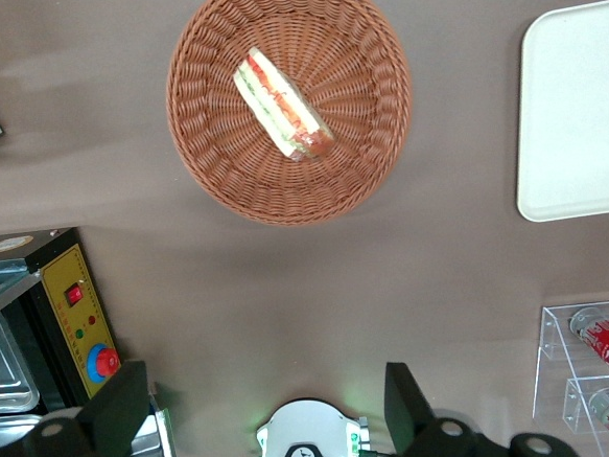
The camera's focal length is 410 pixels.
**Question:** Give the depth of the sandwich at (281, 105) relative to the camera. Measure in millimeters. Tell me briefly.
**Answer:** Close to 440 mm.

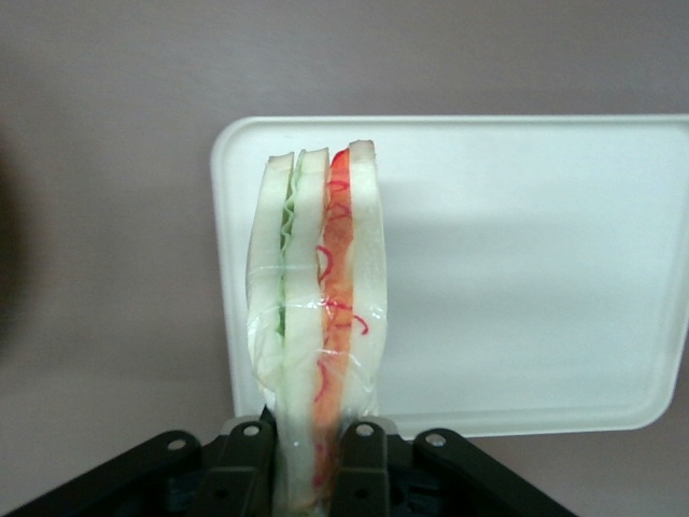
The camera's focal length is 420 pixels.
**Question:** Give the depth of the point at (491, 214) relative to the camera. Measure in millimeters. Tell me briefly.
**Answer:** Close to 321 mm.

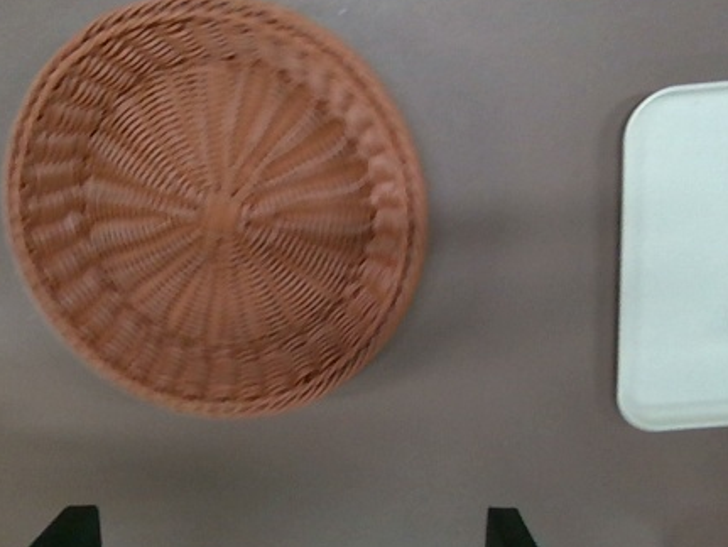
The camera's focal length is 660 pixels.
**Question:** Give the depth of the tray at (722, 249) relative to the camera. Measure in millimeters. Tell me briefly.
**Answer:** Close to 497 mm.

